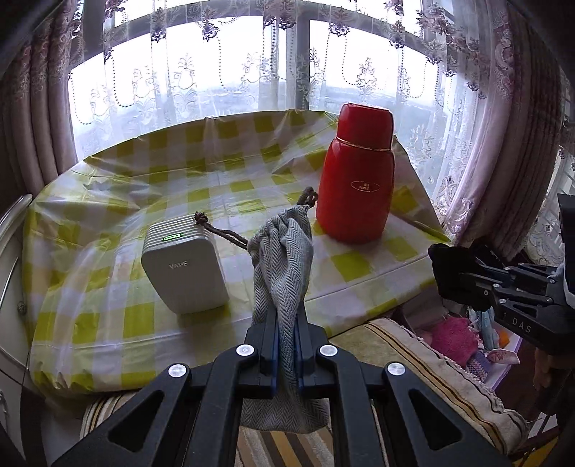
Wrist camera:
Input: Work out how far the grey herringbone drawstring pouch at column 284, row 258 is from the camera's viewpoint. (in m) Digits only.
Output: 0.132
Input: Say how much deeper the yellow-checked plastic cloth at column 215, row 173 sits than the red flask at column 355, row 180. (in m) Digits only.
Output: 0.273
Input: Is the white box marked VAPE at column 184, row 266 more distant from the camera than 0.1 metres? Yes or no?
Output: yes
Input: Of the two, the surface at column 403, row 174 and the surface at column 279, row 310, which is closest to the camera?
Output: surface at column 279, row 310
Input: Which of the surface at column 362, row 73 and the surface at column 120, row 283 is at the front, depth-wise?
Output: surface at column 120, row 283
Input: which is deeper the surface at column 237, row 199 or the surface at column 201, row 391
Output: surface at column 237, row 199
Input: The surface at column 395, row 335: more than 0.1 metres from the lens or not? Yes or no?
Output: yes
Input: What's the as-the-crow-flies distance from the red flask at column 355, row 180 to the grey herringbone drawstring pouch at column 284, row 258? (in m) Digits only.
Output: 0.232
